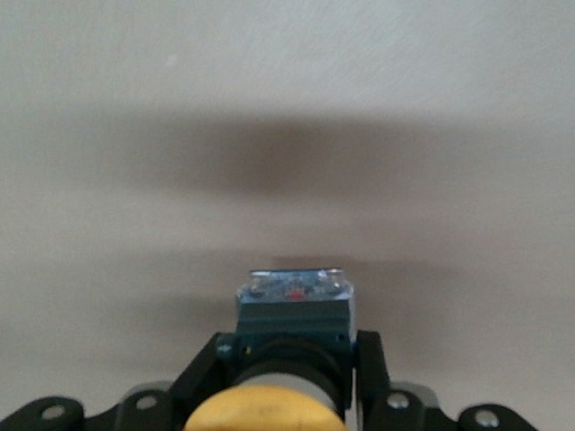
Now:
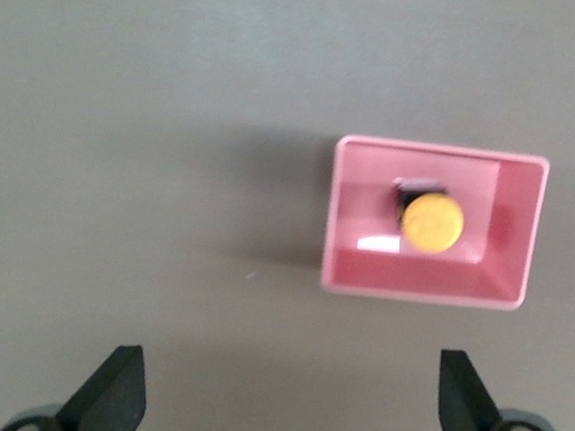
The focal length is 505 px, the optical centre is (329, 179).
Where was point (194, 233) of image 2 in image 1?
[531, 338]
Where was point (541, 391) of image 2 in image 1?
out of view
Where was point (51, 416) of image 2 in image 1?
on the gripper
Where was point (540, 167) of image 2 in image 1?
out of view
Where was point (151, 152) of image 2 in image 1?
[452, 184]
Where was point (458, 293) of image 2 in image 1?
out of view
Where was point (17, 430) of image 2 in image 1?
on the gripper
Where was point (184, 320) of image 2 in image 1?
out of view
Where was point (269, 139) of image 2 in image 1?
out of view
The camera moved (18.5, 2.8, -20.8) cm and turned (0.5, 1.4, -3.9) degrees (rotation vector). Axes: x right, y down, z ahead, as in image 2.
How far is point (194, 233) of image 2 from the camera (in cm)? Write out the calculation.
Same point in image 1: (531, 338)
Lens distortion: small
Corrected for the turn = (531, 338) rotated by (-0.5, -1.4, 3.9) degrees = (506, 354)
Disparity in x = 506 − 194 = 312 px
Pixels from centre = 506 − 329 = 177 px
Depth = (focal length × move right − pixels from centre × move ahead) / disparity = (505 × 18.5 − 177 × (-20.8)) / 312 = (9342.5 − (-3681.6)) / 312 = 13024.1 / 312 = 41.7 cm
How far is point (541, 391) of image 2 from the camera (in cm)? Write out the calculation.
Same point in image 1: out of view, so can't triangulate
Depth by eye ≈ 45.0 cm
